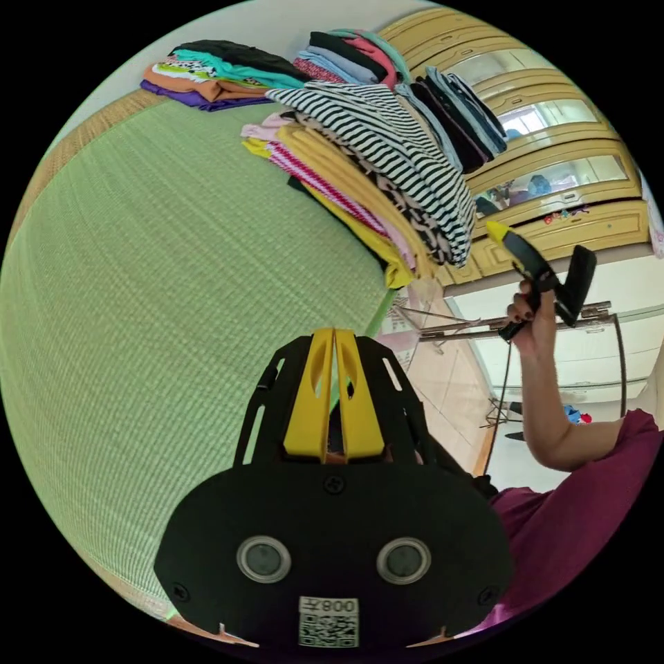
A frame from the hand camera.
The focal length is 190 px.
Seen from the camera, which is farther off, the spot at <344, 226> or the spot at <253, 223>? -> the spot at <344, 226>
At what distance from the camera does the spot at <209, 295> appear in mm? -> 255 millimetres
Which is at less depth: the spot at <202, 274> or the spot at <310, 198>? -> the spot at <202, 274>
Based on this photo, what's the distance between the spot at <202, 274> and the spot at <344, 226> in mm? -> 329 millimetres
